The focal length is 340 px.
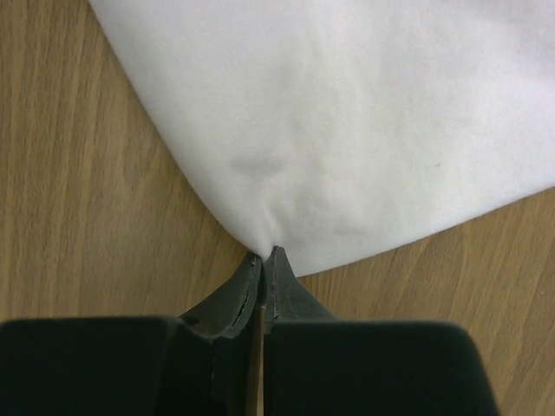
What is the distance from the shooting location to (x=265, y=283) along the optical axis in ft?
0.346

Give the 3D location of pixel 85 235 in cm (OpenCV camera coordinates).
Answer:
(-8.2, 1.1, 14.5)

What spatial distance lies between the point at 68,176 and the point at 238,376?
121mm

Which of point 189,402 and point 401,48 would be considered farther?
point 401,48

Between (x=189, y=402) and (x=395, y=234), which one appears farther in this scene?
(x=395, y=234)

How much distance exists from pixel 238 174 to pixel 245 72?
40 millimetres

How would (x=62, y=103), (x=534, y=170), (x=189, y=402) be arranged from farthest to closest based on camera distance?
(x=534, y=170) → (x=62, y=103) → (x=189, y=402)

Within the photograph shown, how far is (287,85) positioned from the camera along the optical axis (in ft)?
0.440

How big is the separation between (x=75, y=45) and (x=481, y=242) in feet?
0.635

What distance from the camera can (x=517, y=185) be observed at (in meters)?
0.155

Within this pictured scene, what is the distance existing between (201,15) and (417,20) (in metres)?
0.084

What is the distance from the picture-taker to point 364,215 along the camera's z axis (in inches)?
5.92

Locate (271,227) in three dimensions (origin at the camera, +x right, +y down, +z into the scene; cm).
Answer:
(-0.3, 0.7, 14.7)

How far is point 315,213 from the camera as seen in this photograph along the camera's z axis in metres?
0.147

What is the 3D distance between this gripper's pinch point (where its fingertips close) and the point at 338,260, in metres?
0.033

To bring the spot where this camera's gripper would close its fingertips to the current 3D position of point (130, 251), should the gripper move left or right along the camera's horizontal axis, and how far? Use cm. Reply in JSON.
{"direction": "left", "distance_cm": 5.9}

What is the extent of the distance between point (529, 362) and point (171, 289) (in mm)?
191

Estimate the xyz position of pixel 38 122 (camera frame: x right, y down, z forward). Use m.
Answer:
(-0.094, -0.034, 0.133)

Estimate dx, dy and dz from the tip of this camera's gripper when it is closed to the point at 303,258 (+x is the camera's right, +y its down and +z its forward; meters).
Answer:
(0.016, 0.002, 0.004)

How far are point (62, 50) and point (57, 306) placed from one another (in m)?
0.107

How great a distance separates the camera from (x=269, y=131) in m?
0.137

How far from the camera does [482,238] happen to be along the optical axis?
0.532ft

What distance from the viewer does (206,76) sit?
131 mm

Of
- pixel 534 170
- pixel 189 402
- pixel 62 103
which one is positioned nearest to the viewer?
pixel 189 402

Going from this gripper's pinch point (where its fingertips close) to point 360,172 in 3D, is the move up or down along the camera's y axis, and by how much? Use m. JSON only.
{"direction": "up", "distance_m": 0.036}

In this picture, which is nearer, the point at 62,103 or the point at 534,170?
the point at 62,103

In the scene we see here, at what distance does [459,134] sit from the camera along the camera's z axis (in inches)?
5.81
